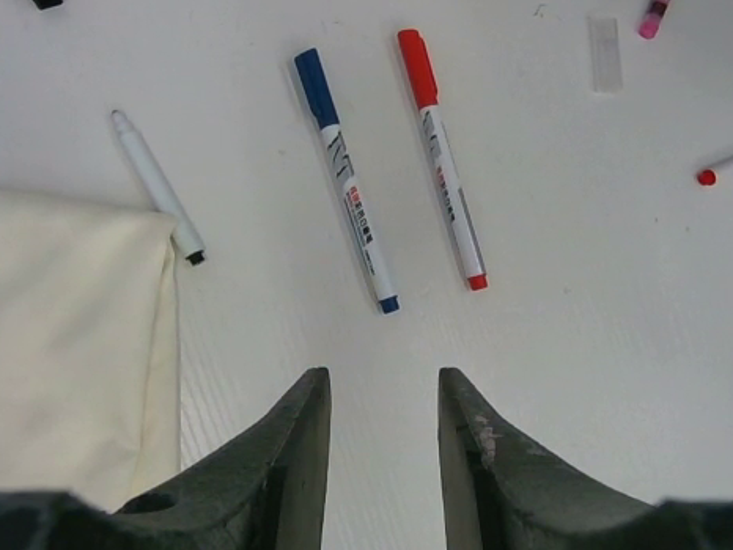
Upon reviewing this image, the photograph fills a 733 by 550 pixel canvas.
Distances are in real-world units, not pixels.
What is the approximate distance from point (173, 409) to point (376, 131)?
173 mm

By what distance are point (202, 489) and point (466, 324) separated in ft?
0.845

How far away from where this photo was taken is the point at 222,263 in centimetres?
30.9

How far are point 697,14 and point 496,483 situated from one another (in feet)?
1.247

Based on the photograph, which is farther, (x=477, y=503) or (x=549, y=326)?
(x=549, y=326)

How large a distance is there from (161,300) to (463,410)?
0.708ft

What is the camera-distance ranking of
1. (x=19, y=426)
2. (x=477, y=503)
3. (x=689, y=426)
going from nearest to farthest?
(x=477, y=503)
(x=19, y=426)
(x=689, y=426)

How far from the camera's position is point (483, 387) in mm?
324

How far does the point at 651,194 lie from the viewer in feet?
1.138

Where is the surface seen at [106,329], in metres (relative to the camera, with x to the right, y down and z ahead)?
(-0.118, 0.025, 0.283)

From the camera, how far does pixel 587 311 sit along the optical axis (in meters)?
0.336

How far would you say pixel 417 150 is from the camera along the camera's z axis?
0.328 meters

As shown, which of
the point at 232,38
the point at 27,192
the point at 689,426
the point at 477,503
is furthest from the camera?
the point at 689,426

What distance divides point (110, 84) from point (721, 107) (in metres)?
0.339

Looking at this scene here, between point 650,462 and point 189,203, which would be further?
point 650,462

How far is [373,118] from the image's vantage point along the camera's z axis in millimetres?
326

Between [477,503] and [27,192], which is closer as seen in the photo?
[477,503]

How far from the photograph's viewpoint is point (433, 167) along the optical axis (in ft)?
1.080

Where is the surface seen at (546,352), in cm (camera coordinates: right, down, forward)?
(9.9, 4.3, 33.1)

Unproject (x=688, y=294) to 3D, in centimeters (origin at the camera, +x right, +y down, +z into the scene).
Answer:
(18.6, 1.1, 34.6)

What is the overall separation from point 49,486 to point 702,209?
0.372 m

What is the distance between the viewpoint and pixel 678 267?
0.346 m

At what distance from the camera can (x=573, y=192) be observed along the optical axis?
13.38 inches
